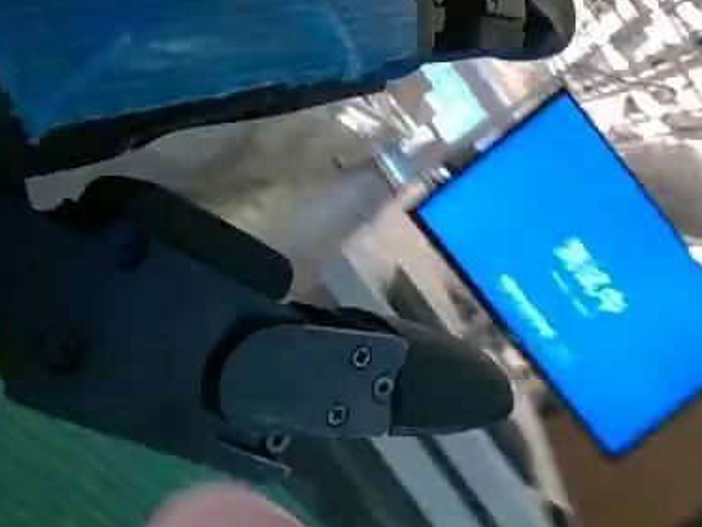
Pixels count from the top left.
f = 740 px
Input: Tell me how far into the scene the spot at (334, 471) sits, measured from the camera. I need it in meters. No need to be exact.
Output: ~1.35 meters
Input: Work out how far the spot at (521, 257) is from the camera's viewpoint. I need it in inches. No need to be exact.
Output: ~49 inches
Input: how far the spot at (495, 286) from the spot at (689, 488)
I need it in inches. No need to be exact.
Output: ~104 inches
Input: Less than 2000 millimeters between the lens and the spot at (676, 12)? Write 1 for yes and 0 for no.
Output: 0
